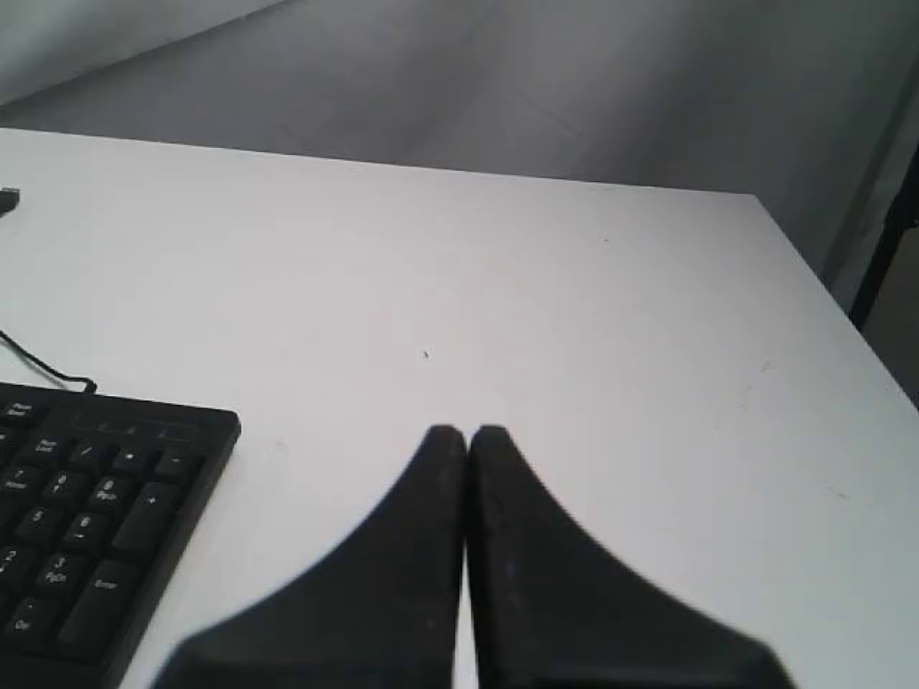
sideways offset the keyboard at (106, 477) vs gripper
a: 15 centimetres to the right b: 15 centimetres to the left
b
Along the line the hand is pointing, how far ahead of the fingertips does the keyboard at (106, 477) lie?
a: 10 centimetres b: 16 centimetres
b
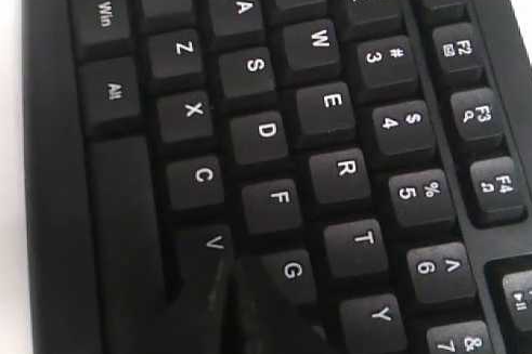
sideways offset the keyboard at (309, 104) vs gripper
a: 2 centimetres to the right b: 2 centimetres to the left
a
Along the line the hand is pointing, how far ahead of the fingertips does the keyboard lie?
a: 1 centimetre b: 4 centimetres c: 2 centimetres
b
